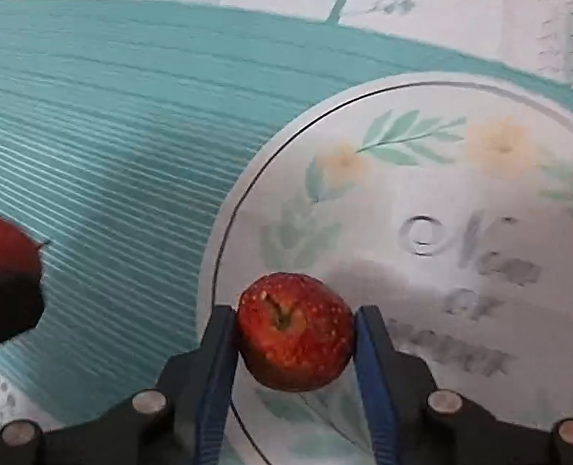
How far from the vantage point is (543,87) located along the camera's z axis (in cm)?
18.0

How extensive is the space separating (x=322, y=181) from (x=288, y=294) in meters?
0.080

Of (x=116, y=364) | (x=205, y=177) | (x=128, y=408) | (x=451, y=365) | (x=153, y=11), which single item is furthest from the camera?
(x=153, y=11)

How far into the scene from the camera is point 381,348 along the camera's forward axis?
0.332ft

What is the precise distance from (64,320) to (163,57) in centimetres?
14.6

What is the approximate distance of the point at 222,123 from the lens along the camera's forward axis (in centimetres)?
20.1

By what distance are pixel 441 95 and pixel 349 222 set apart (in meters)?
0.076

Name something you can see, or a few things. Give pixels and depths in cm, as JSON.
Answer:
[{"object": "white floral plate", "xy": [547, 168], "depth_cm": 16.7}]

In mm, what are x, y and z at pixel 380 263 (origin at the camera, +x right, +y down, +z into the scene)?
(36, 12, 168)

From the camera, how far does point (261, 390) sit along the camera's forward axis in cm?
16.0

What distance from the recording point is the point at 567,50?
0.184 metres

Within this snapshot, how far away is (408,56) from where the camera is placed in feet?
0.644

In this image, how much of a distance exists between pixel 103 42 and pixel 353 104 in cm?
16.1

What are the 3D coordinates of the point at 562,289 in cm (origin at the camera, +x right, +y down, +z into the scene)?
(11.0, 2.4, 15.1)

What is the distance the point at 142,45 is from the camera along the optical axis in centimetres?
22.9

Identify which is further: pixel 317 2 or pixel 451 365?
pixel 317 2

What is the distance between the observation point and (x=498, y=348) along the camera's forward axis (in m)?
0.149

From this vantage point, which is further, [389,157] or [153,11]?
[153,11]
